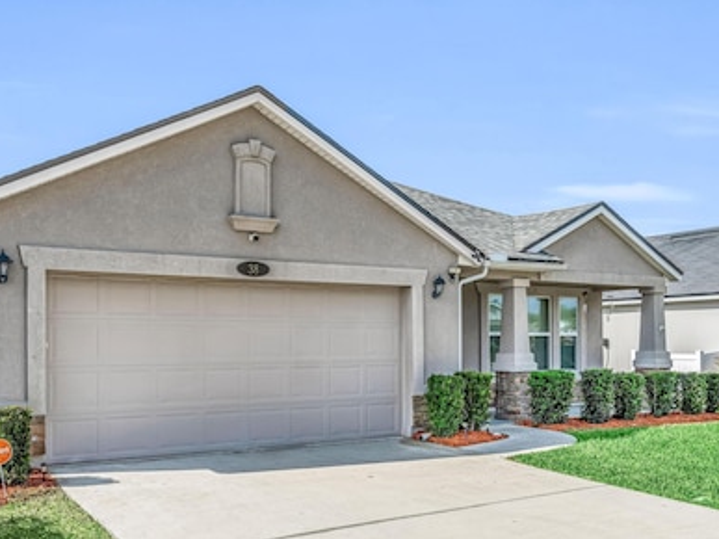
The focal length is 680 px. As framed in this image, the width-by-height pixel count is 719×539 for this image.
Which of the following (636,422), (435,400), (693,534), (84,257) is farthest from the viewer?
(636,422)

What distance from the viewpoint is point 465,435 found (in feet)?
36.0

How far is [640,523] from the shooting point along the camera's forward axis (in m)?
6.36

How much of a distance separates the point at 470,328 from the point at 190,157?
805 centimetres

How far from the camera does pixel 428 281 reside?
451 inches

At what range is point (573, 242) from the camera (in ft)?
48.3

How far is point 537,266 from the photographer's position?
13452mm

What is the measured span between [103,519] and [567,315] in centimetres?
1309

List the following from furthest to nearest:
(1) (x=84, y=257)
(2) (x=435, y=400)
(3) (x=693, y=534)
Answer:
(2) (x=435, y=400), (1) (x=84, y=257), (3) (x=693, y=534)

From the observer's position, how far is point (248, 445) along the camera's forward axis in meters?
9.81

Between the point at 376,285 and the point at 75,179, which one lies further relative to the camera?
the point at 376,285

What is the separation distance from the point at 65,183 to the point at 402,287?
17.6ft

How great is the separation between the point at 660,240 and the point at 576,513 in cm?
2197

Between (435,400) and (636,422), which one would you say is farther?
(636,422)

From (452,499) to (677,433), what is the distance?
20.1ft

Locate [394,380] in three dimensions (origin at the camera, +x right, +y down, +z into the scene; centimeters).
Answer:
(58, 185, 1130)

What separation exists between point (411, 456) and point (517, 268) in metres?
5.07

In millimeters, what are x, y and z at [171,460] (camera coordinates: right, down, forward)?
(-2512, 2549, 8889)

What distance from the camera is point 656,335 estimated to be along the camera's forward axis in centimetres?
1578

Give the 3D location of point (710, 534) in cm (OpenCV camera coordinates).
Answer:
(313, 237, 606)

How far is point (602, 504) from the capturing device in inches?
278

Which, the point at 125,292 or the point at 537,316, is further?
the point at 537,316

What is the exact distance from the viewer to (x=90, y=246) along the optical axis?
8.57 m
